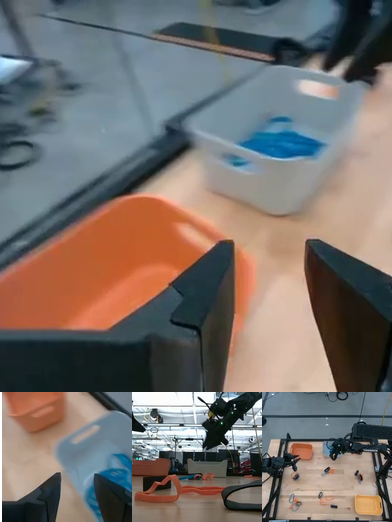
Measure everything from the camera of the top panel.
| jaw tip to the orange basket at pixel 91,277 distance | 23.7 centimeters |
